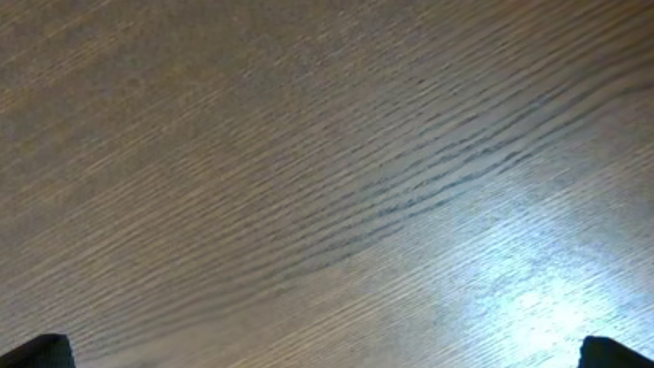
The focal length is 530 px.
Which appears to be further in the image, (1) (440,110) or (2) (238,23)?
(1) (440,110)

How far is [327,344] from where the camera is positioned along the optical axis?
10.33 inches

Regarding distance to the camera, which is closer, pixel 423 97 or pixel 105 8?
pixel 105 8

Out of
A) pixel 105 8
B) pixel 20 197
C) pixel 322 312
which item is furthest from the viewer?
pixel 322 312

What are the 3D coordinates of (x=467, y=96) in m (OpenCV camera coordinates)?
(0.061, -0.038, 0.229)

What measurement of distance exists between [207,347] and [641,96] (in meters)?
0.23

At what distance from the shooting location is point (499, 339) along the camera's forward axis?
0.27 m

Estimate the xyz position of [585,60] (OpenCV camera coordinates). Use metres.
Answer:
(0.113, -0.054, 0.229)

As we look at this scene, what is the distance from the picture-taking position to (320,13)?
0.21 m

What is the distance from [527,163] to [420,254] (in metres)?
0.07

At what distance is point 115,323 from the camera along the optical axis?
0.25 meters

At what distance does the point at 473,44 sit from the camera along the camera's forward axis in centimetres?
22.2

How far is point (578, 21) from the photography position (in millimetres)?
223

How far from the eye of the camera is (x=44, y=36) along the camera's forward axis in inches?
7.98

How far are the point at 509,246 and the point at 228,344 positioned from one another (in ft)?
0.47

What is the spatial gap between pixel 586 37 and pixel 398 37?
0.08 metres

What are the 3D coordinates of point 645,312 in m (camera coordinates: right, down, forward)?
(0.167, 0.067, 0.277)

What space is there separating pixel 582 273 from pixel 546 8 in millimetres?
132

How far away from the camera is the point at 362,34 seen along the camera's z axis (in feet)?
0.71

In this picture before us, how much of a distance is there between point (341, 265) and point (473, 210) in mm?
67

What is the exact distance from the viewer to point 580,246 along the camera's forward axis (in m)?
0.26

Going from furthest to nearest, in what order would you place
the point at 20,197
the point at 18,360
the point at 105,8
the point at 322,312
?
the point at 322,312, the point at 20,197, the point at 105,8, the point at 18,360
